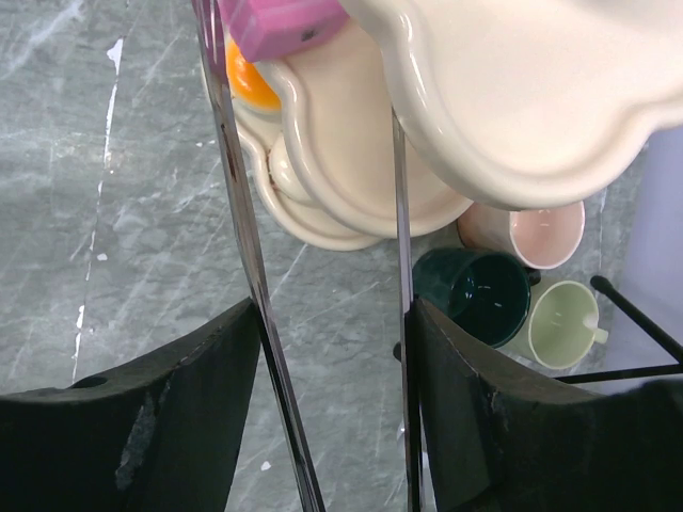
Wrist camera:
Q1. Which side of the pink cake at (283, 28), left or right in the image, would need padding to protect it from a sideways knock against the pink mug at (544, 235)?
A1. right

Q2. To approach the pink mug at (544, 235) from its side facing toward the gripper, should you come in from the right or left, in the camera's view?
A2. left

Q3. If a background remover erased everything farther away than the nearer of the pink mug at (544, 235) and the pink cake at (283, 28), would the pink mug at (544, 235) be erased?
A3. yes

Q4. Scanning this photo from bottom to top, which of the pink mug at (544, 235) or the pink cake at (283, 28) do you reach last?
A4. the pink cake

